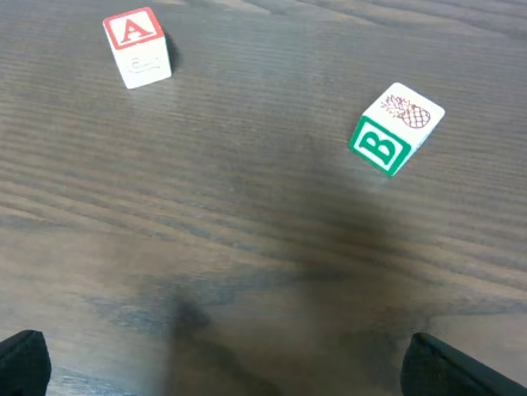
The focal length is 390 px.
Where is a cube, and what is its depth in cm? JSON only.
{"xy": [403, 115], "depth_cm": 19.2}
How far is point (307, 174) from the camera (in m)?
0.21
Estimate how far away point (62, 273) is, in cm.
19.4
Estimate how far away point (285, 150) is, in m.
0.22
